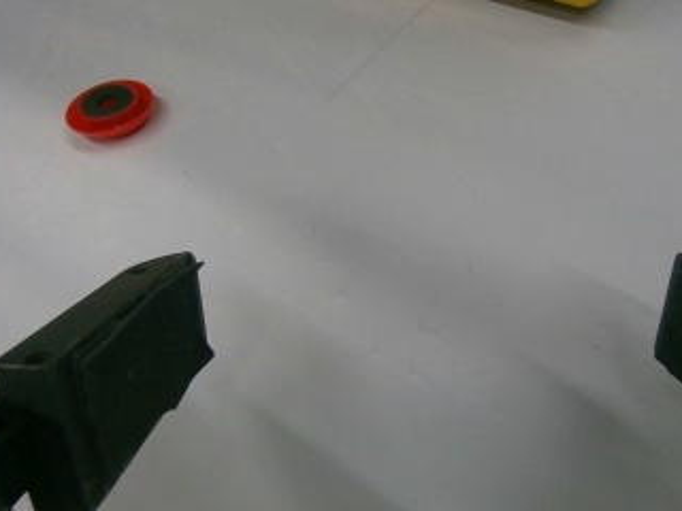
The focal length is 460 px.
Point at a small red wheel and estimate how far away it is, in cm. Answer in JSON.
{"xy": [107, 111], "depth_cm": 15.5}
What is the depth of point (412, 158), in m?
0.151
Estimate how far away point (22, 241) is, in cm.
13.5
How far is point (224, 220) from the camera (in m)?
0.138
